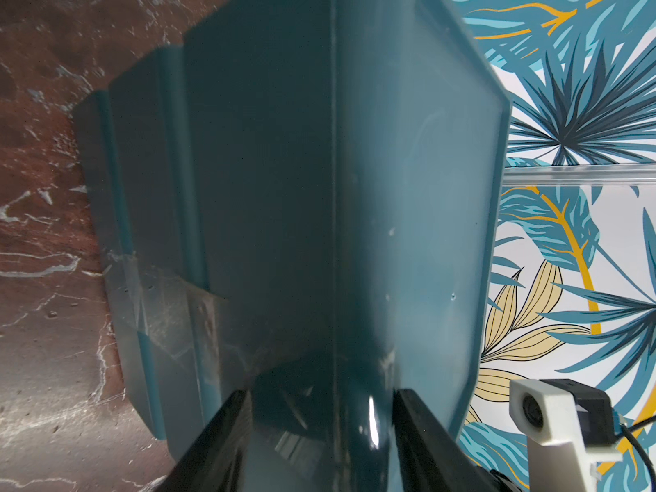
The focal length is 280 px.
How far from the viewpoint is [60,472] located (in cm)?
19.6

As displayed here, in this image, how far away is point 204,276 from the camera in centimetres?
10.0

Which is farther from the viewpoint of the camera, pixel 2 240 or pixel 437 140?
pixel 2 240

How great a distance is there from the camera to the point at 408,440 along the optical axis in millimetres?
82

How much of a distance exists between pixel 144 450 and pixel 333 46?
0.326 metres

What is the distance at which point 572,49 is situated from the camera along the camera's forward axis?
1.358 feet

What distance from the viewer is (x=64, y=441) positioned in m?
0.196

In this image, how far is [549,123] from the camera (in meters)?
0.558

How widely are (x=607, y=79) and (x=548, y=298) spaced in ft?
1.359

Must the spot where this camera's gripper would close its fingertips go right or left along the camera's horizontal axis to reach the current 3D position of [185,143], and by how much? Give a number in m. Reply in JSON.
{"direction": "left", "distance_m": 0.046}

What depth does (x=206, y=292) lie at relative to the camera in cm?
10.0

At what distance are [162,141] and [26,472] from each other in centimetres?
24.7

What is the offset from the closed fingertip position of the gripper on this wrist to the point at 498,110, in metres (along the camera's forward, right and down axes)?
(0.056, 0.095, -0.119)

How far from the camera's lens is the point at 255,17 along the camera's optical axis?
0.213 ft

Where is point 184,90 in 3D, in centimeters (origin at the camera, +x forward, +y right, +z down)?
(8.7, -4.6, -4.7)

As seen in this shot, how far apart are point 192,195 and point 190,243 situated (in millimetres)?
17

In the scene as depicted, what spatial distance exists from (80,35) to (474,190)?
25.9cm

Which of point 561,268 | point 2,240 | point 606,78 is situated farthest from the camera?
point 561,268

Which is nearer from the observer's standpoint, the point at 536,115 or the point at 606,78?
the point at 606,78

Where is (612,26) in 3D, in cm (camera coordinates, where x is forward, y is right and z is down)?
(37.3, 37.6, -27.3)

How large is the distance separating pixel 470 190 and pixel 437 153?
0.045 m

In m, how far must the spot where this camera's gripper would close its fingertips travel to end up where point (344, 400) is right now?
0.031

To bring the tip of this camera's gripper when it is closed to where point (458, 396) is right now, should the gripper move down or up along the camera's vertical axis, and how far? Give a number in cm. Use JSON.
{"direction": "down", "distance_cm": 3.7}

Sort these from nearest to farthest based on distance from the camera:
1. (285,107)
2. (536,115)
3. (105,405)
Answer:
1. (285,107)
2. (105,405)
3. (536,115)

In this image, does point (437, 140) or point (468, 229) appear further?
point (468, 229)

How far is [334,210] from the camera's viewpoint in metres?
0.060

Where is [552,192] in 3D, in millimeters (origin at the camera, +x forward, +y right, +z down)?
(694, 551, -124)
